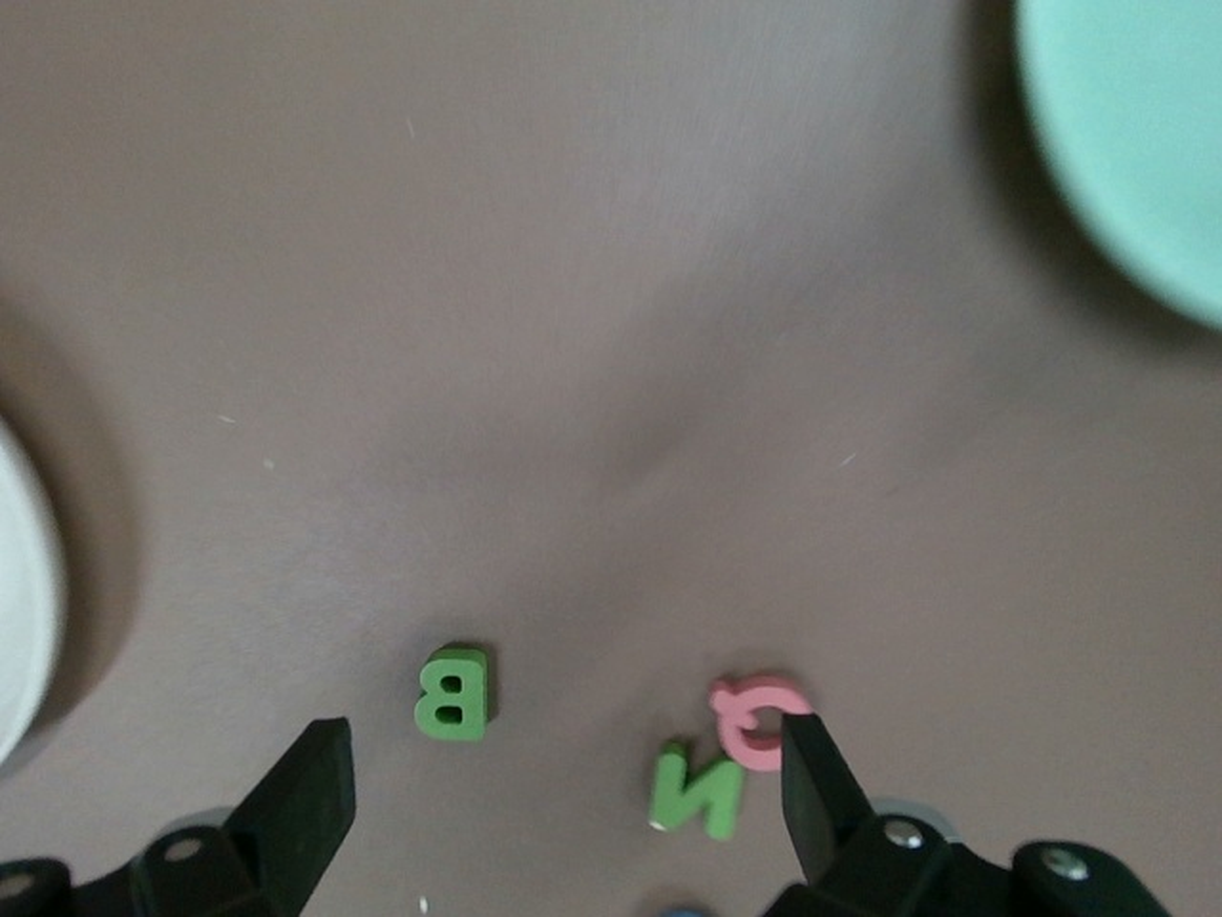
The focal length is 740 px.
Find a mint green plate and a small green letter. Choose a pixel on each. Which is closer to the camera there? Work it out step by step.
Mint green plate: pixel (1121, 75), depth ≈ 21.4 cm
Small green letter: pixel (451, 707), depth ≈ 26.6 cm
Comparison: 21.4 < 26.6
Answer: mint green plate
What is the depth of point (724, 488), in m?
0.25
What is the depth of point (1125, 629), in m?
0.25
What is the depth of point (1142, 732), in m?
0.26
